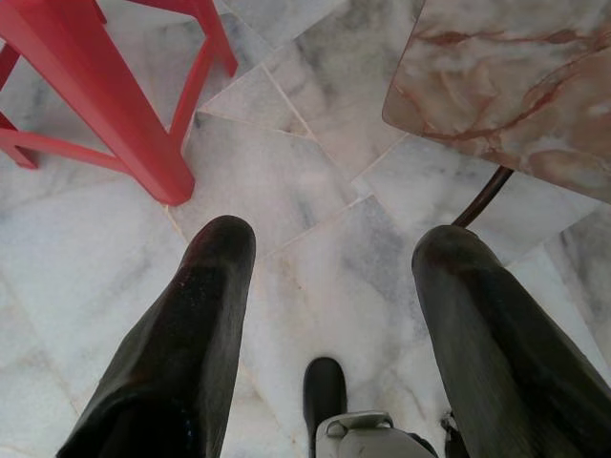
- range to the surface at (406,199): 72.5 cm
- the surface at (107,182) camera range: 71.1 cm
- the surface at (541,232) depth estimate: 72.3 cm
